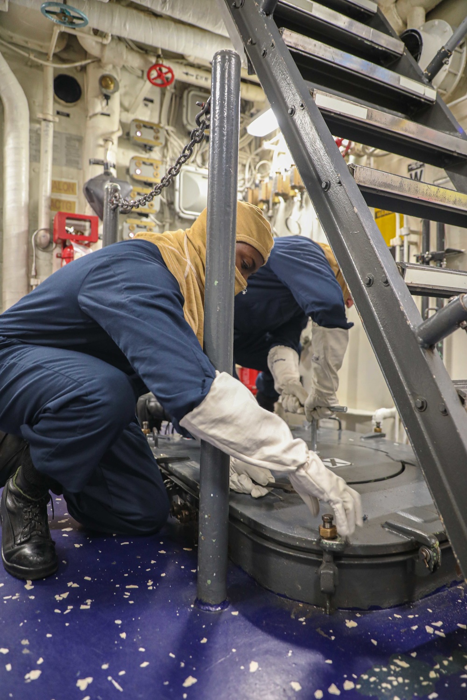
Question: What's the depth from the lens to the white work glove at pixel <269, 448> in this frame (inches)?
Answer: Around 38.6 inches.

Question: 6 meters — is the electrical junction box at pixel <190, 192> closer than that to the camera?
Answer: Yes.

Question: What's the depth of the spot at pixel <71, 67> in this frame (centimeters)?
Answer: Around 298.4 centimeters.

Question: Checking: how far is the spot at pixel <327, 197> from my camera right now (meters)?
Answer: Around 0.995 meters.

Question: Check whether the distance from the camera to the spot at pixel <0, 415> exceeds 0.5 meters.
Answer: Yes.

